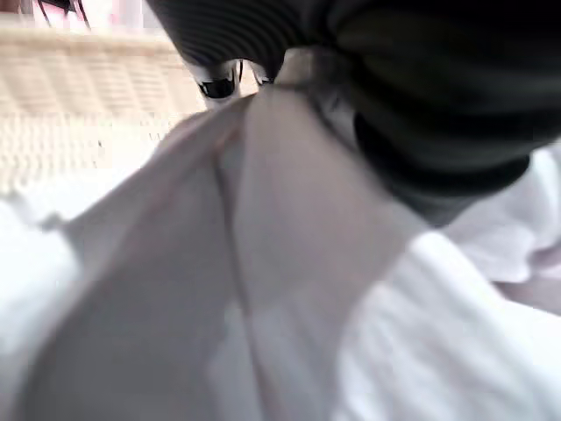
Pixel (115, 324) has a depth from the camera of 4 in.
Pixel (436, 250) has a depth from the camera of 3 in.
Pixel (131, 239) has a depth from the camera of 5 in.
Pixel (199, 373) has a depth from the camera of 4 in.
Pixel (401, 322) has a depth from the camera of 3 in.
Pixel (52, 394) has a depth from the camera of 4 in.
